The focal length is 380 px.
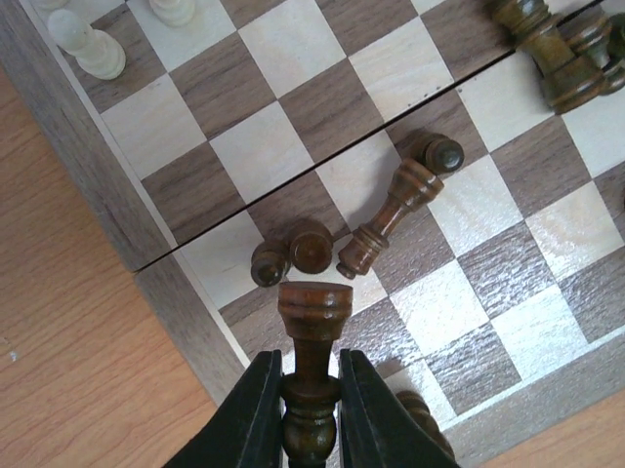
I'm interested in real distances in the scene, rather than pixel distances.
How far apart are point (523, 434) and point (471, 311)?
0.059 m

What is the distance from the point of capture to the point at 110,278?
0.177m

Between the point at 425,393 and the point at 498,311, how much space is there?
45mm

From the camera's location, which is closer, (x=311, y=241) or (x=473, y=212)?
(x=311, y=241)

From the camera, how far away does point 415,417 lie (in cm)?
13.9

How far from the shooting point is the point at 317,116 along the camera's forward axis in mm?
145

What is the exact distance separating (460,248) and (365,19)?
94 millimetres

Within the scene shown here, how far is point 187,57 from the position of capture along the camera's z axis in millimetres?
143

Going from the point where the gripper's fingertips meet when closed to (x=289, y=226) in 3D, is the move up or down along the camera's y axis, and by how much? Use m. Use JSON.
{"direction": "up", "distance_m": 0.038}

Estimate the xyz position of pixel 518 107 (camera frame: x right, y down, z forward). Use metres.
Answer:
(0.080, -0.049, 0.145)

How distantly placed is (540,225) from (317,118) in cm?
9.7

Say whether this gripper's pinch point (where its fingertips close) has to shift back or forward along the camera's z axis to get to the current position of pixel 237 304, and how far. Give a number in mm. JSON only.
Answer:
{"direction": "forward", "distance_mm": 57}

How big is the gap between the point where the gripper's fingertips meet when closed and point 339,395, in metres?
0.012

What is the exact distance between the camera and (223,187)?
0.483ft

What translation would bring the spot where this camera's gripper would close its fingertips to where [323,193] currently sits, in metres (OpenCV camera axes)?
(0.005, -0.051, 0.052)

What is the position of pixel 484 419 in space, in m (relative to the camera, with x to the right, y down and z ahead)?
(0.074, 0.077, 0.158)

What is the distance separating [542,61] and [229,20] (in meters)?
0.115

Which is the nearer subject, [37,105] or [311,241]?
[311,241]

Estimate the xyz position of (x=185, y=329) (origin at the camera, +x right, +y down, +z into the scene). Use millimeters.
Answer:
(-50, 37, 153)

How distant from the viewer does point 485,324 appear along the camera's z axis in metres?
0.154

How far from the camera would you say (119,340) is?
0.589ft

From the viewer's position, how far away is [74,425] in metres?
0.184

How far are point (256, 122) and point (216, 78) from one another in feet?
0.073

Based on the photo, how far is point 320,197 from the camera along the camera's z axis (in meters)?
0.148
